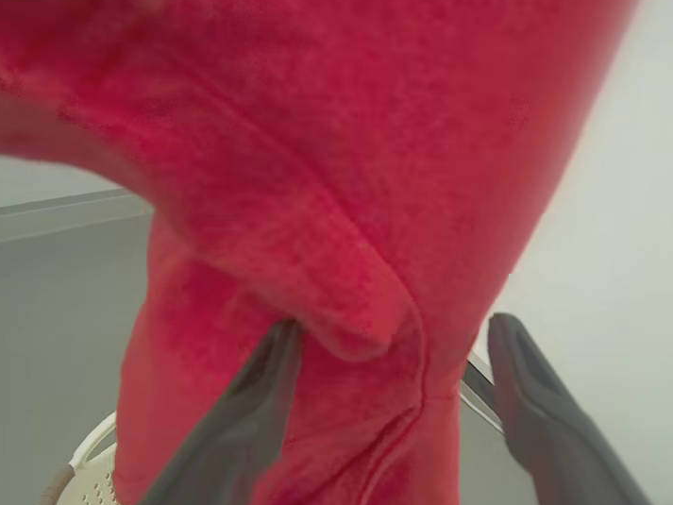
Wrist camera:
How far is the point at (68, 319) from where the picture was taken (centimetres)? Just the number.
67.5
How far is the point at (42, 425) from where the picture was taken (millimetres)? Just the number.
599
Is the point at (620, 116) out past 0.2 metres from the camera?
yep
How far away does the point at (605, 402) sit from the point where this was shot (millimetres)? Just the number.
610
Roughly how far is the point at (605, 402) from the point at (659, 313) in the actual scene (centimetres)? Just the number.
16.0
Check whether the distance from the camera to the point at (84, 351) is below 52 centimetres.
nope
